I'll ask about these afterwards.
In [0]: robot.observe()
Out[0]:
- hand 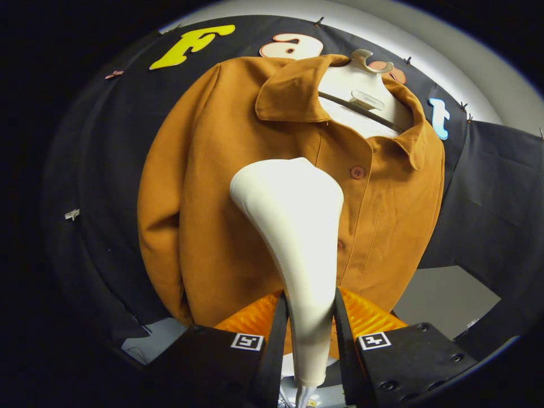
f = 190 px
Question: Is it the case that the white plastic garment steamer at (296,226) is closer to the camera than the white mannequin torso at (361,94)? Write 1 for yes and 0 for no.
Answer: 1

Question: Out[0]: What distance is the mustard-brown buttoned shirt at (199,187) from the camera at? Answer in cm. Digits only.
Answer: 16.7

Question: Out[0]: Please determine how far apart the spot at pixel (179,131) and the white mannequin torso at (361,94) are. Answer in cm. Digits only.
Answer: 20.9

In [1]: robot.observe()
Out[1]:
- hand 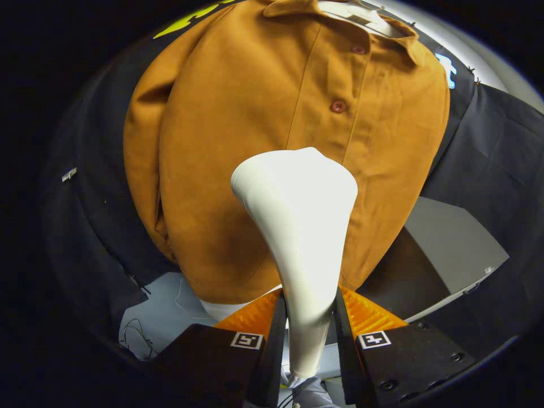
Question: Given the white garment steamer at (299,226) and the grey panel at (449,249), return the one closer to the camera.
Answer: white garment steamer

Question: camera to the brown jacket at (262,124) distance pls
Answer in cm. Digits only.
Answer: 15.8

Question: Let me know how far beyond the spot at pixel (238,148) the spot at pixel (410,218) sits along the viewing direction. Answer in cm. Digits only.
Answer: 10.3

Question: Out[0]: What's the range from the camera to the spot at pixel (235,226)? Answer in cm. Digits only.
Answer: 17.8

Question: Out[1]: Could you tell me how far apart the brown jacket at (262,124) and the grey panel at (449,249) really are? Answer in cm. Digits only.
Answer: 35.9

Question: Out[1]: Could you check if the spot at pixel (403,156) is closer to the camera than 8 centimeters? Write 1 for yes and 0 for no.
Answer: 0

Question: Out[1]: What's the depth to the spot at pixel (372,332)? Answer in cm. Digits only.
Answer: 6.2

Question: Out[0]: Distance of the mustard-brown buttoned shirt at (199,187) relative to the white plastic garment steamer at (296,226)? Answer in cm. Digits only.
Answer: 10.4

